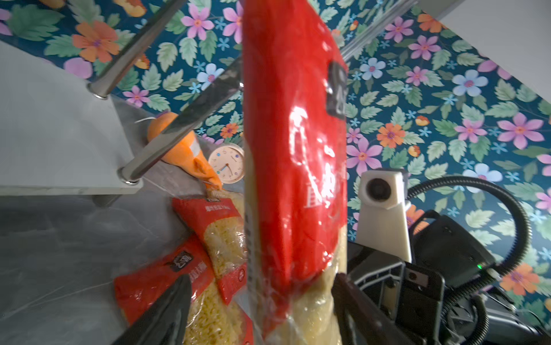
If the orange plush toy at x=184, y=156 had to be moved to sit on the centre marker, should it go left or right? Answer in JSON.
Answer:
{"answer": "right"}
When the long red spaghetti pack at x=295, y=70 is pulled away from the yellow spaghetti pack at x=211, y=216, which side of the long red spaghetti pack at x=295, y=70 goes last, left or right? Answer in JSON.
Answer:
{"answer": "left"}
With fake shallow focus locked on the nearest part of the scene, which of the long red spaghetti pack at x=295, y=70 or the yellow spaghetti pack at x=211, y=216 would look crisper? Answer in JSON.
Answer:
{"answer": "the long red spaghetti pack"}
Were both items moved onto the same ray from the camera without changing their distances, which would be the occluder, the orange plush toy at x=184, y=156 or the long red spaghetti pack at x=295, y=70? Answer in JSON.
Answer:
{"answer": "the long red spaghetti pack"}
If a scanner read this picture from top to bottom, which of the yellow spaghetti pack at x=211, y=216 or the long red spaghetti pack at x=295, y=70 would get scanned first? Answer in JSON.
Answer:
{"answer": "the long red spaghetti pack"}
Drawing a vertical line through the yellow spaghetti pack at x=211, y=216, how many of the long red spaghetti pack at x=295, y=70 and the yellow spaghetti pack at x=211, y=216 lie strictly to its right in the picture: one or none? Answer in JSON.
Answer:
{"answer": "one"}
